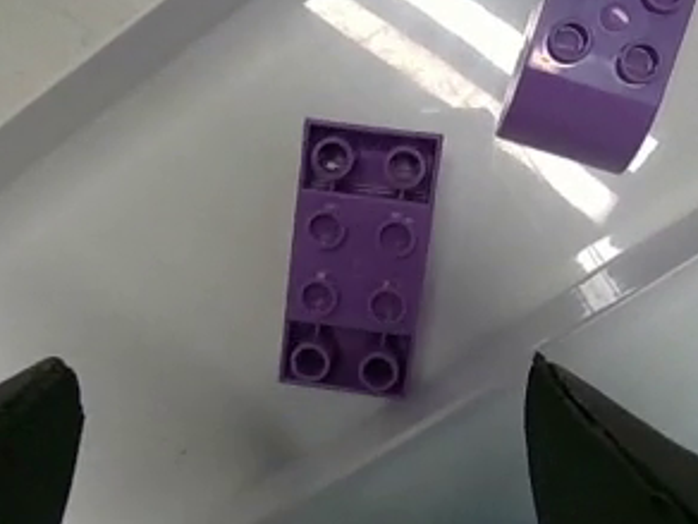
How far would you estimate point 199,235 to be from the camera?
24.1 centimetres

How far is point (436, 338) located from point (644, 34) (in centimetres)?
8.7

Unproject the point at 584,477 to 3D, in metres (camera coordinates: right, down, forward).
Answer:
(0.029, 0.027, 0.116)

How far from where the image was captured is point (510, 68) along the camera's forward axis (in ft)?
0.755

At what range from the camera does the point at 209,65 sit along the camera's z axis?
23.7 centimetres

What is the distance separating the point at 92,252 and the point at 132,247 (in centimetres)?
1.1

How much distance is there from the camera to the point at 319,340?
0.219 m

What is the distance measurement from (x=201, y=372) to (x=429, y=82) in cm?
9.4

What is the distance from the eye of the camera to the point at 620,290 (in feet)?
0.751

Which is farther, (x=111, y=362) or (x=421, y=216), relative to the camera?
(x=111, y=362)

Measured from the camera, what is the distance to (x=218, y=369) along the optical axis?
24.4 cm

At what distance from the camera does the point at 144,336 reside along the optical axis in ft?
0.805

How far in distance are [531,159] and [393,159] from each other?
3.8 cm

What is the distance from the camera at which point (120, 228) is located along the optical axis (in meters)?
0.243

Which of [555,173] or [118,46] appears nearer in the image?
[118,46]

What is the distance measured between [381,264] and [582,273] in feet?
0.171

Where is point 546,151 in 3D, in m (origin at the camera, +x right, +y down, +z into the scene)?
(0.048, -0.027, 0.228)

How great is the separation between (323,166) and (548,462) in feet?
0.339

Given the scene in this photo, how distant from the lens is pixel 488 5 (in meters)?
0.229

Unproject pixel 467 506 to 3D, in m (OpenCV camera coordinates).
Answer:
(0.030, 0.063, 0.241)

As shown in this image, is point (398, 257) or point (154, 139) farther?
point (154, 139)
